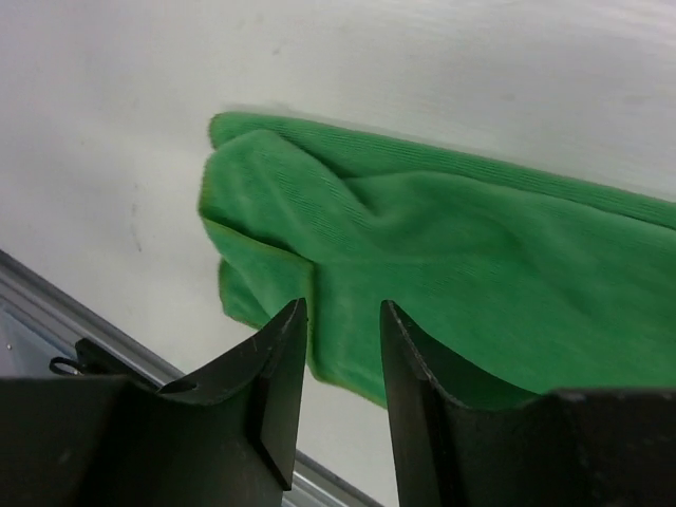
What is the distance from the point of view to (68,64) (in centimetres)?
28.5

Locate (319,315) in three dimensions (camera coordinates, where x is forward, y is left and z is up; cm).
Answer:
(24.6, 1.6, -3.3)

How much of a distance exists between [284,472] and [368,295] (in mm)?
135

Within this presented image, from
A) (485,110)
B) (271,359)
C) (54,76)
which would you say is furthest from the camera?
(54,76)

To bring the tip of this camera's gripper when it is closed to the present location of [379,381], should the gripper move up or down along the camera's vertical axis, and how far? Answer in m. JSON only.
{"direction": "down", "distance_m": 0.053}

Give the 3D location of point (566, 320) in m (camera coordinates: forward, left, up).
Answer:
(0.179, -0.096, -0.026)

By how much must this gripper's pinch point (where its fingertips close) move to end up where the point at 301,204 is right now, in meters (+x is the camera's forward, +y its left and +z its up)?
(0.059, 0.021, 0.046)

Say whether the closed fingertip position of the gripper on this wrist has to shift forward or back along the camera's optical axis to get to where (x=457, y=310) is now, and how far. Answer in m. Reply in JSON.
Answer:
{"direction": "forward", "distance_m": 0.053}

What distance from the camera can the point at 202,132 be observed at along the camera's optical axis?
0.820 feet

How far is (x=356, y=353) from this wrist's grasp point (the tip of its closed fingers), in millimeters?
101

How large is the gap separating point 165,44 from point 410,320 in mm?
221

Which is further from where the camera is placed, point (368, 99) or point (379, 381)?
point (379, 381)

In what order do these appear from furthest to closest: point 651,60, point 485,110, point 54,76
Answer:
1. point 54,76
2. point 485,110
3. point 651,60

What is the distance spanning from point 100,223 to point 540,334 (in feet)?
1.12

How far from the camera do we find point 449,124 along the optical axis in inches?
7.07

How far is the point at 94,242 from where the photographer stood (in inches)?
14.33

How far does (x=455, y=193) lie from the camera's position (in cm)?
18.2

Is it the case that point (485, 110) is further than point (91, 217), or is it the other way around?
point (91, 217)

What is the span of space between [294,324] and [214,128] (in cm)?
15.2

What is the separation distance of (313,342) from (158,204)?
0.15 meters

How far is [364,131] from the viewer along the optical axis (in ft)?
0.66

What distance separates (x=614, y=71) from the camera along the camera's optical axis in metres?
0.14

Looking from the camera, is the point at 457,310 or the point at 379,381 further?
the point at 379,381

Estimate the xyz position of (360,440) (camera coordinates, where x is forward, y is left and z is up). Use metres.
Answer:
(0.295, -0.010, -0.129)

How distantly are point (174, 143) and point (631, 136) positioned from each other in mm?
245

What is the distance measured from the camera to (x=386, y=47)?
7.07 inches

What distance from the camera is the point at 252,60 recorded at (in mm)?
214
